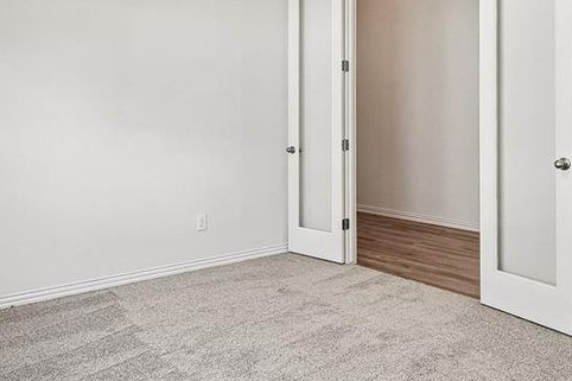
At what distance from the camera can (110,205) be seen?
353 cm

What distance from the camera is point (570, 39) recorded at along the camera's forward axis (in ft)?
8.30

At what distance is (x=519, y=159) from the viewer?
116 inches

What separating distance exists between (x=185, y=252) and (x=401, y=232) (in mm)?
2445

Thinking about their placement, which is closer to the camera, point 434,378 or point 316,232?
point 434,378

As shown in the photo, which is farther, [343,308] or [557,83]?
[343,308]

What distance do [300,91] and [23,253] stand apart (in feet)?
7.94

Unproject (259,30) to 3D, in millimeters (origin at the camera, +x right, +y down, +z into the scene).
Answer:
(-226, -1369, 4163)

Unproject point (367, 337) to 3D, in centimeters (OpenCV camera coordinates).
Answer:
(42, 74, 270)

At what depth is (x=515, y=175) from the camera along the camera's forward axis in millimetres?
2965

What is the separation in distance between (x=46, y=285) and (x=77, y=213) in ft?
1.57

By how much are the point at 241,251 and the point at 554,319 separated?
7.64 ft

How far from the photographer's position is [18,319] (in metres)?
2.99

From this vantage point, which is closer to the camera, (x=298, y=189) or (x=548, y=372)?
(x=548, y=372)

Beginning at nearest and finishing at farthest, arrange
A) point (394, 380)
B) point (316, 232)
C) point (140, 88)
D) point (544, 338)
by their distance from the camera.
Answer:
point (394, 380) → point (544, 338) → point (140, 88) → point (316, 232)

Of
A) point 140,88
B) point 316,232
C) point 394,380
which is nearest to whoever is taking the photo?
point 394,380

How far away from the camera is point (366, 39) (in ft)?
20.7

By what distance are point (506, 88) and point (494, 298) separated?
1258 mm

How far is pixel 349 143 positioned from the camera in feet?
13.4

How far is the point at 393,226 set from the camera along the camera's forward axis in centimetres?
569

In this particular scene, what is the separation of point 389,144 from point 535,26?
11.4ft

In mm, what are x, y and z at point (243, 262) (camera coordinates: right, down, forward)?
(-336, 561, 4165)

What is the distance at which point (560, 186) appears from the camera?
2.66m
